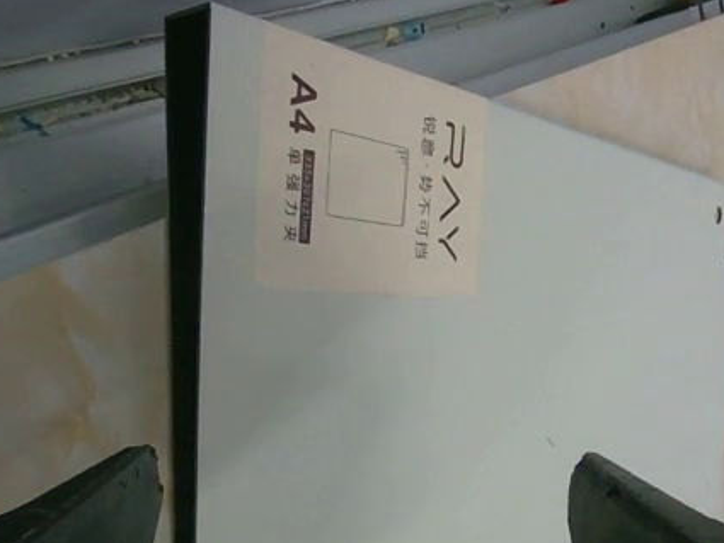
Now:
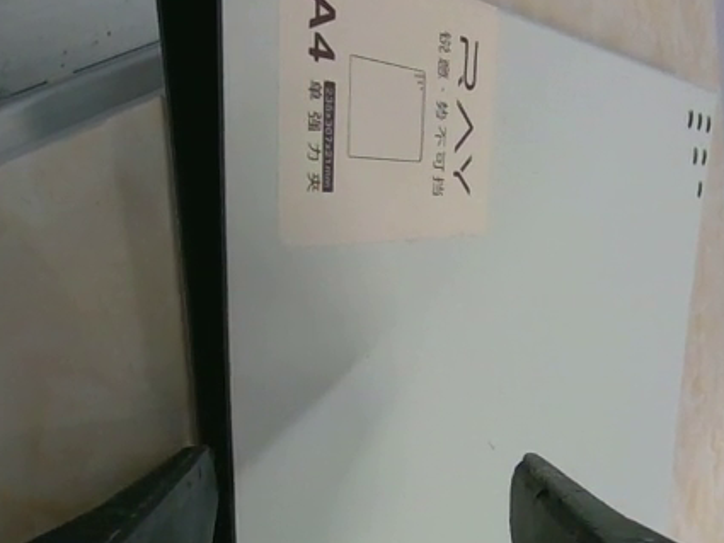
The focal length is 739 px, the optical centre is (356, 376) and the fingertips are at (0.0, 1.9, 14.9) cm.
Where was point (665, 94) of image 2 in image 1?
[684, 188]
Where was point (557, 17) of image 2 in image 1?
[605, 128]
